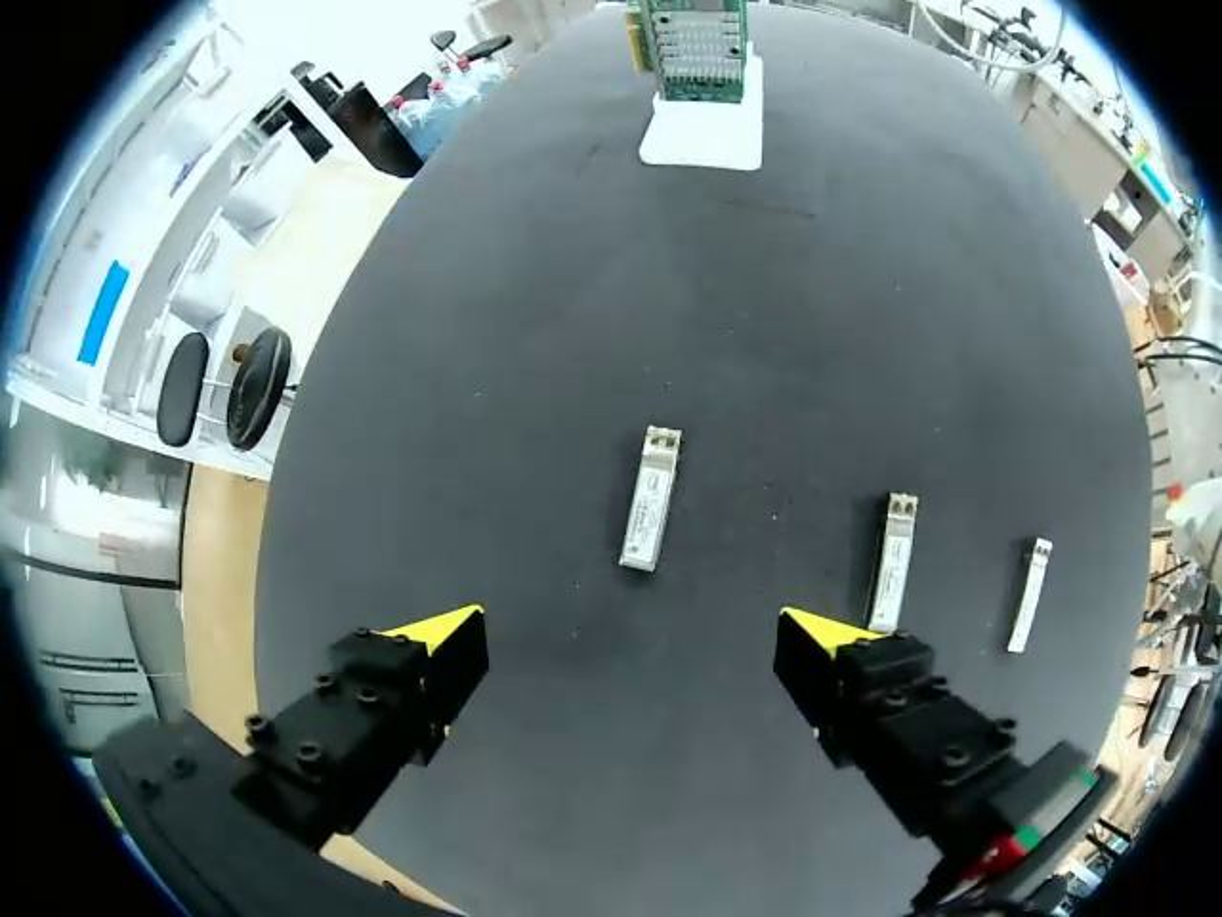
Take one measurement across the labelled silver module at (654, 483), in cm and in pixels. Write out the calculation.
Real size: about 5.7 cm
Edges: (636, 569), (666, 428)
Apparent size = sqrt((666 - 636)^2 + (569 - 428)^2) = 144 px
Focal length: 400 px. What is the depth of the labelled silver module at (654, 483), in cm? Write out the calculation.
Distance = focal length * real size / apparent size = 400 * 5.7 / 144 = 15.8 cm
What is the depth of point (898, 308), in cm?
16.0
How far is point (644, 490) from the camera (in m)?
0.16
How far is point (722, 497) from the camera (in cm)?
15.8
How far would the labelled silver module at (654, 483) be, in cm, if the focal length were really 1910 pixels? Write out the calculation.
Distance = focal length * real size / apparent size = 1910 * 5.7 / 144 = 75.6 cm
